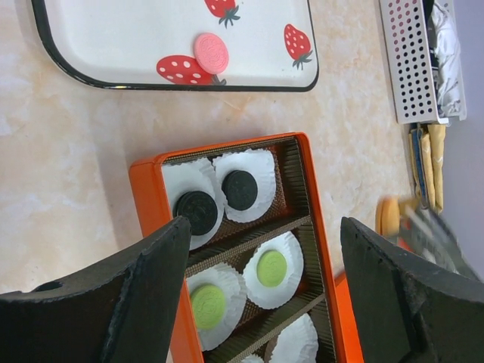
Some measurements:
### Would a rightward sideways sweep of the gripper, in the camera's view, be the direction that could clip the pink cookie?
1) yes
2) no
2)

### In the camera's view, would moving the gripper a little to the right bring it sideways nearer to the pink cookie?
1) no
2) yes
1)

### If this photo were flipped vertically, which side would the strawberry-printed tray at pixel (119, 43) be on, left or right?
1) left
2) right
1)

